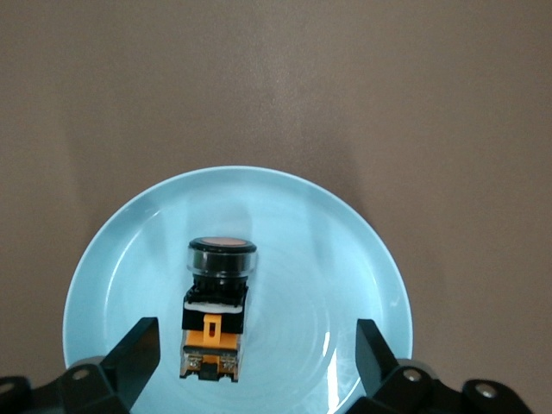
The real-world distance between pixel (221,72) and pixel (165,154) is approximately 5.6 cm.
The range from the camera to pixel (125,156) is 19.0 cm.
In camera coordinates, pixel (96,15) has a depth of 18.5 cm.
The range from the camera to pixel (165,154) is 19.0 cm.
